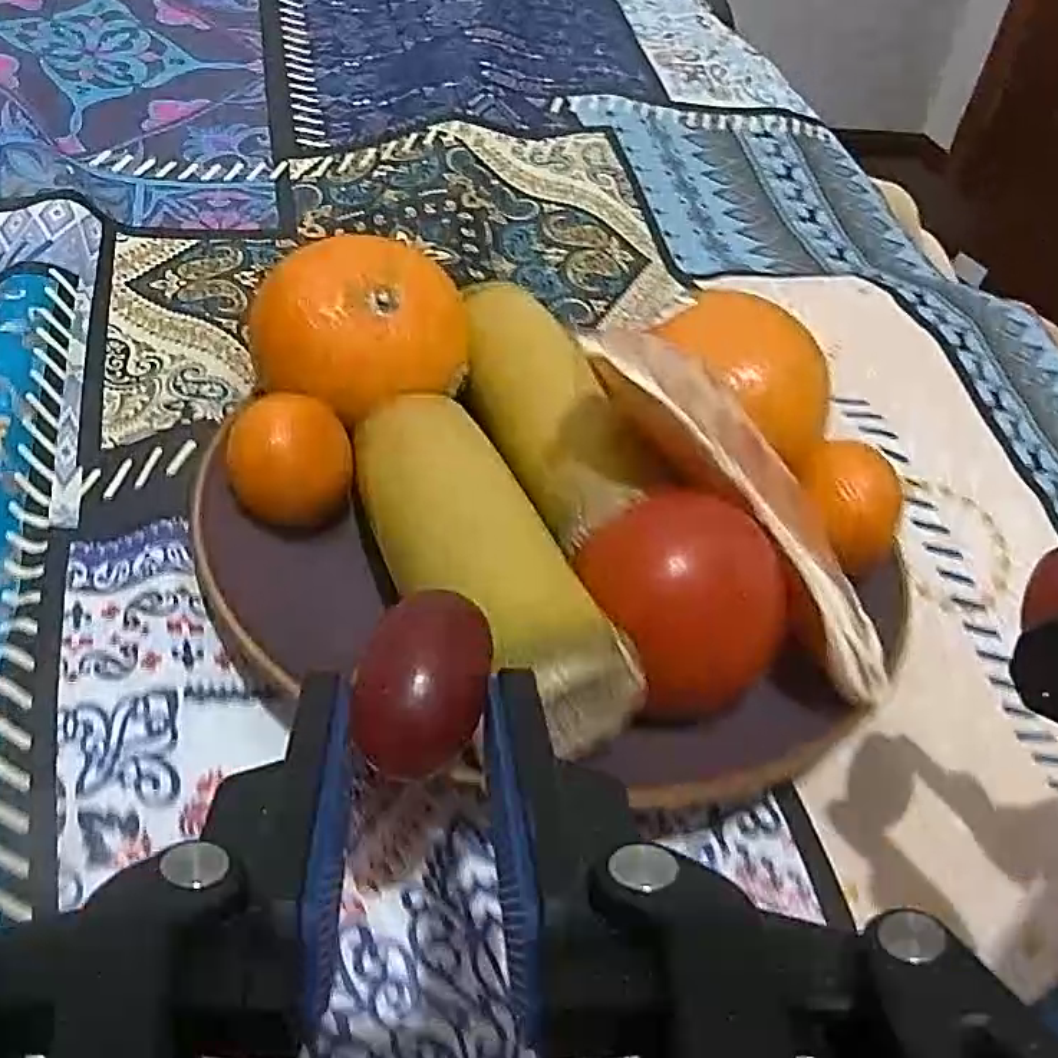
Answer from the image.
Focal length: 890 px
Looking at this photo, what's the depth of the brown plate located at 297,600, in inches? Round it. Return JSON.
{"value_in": 8}
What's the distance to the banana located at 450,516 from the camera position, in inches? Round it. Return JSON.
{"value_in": 7}
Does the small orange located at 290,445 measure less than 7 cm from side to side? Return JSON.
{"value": true}
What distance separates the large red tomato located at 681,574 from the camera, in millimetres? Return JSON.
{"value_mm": 172}
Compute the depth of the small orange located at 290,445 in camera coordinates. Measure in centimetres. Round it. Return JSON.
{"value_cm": 22}
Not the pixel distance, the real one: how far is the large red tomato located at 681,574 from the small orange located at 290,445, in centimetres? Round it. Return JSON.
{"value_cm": 10}
